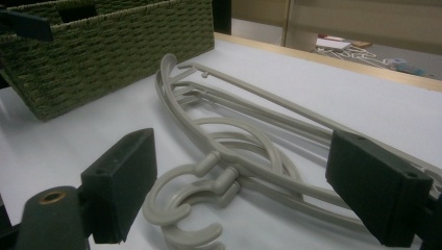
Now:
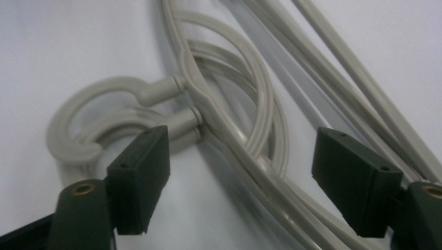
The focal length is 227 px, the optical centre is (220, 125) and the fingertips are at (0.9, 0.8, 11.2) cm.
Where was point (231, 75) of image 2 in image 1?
[241, 145]
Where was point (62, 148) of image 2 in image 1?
[157, 216]
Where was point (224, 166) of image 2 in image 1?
[263, 200]
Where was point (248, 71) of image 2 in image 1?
[251, 139]
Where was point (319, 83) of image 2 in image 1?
[300, 134]
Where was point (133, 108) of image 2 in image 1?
[191, 183]
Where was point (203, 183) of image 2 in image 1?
[256, 216]
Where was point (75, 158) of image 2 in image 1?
[172, 218]
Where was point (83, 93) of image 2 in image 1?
[155, 183]
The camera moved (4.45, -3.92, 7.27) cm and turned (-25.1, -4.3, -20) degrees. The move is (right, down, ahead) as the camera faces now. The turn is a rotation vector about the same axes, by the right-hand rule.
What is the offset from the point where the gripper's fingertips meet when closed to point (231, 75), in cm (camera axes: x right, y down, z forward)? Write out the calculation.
In image 1: (241, 145)
Lens distortion: small
Corrected for the turn = (241, 145) rotated by (25.1, 4.3, 20) degrees = (269, 54)
Parallax in x = 269 - 231 = 38 px
Pixels from centre = 269 - 220 = 49 px
Depth = (focal length * move right - pixels from centre * move ahead) / parallax = (227 * 4.45 - 49 * 7.27) / 38 = (1010.15 - 356.23) / 38 = 653.92 / 38 = 17.2 cm
Right of the camera = (x - centre x) * depth / focal length = (231 - 220) * 17.2 / 227 = 0.8 cm
Down from the camera = (y - centre y) * depth / focal length = (75 - 125) * 17.2 / 227 = -3.8 cm
From the fingertips = (right, down, depth) - fingertips = (0.8, -3.8, 17.2) - (0.9, 0.8, 11.2) = (-0.1, -4.6, 6.0) cm
Between the fingers? no
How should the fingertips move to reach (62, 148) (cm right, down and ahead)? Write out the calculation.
In image 1: (157, 216)
Lens distortion: small
Corrected for the turn = (157, 216) rotated by (25.1, 4.3, 20) degrees = (169, 91)
Parallax in x = 169 - 62 = 107 px
Pixels from centre = 169 - 220 = -51 px
Depth = (focal length * move right - pixels from centre * move ahead) / parallax = (227 * 4.45 - (-51) * 7.27) / 107 = (1010.15 - (-370.77)) / 107 = 1380.92 / 107 = 12.9 cm
Right of the camera = (x - centre x) * depth / focal length = (62 - 220) * 12.9 / 227 = -9.0 cm
Down from the camera = (y - centre y) * depth / focal length = (148 - 125) * 12.9 / 227 = 1.3 cm
From the fingertips = (right, down, depth) - fingertips = (-9.0, 1.3, 12.9) - (0.9, 0.8, 11.2) = (-9.9, 0.5, 1.7) cm
Between the fingers? no
